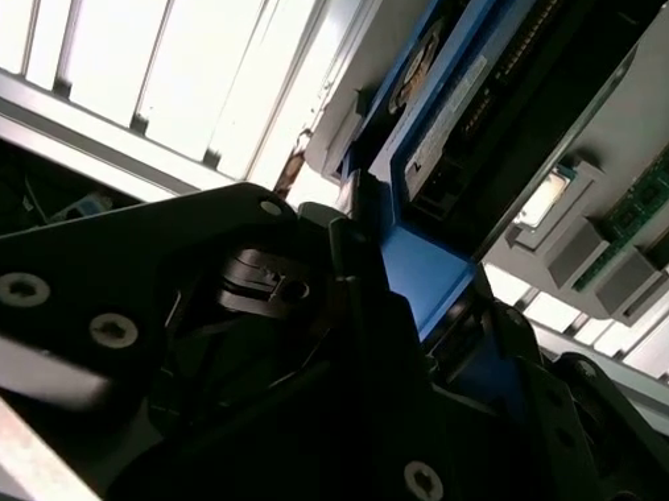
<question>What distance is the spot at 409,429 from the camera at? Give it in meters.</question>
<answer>0.070 m</answer>
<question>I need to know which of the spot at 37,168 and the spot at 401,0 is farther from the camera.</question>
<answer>the spot at 37,168</answer>
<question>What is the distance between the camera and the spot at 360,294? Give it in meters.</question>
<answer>0.094 m</answer>
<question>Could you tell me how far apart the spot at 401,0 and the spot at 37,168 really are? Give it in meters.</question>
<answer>1.170 m</answer>
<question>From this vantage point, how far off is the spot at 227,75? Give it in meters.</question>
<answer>0.259 m</answer>
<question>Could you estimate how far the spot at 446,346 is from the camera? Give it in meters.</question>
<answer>0.128 m</answer>
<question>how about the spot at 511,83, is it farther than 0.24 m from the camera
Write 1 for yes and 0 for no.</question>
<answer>0</answer>
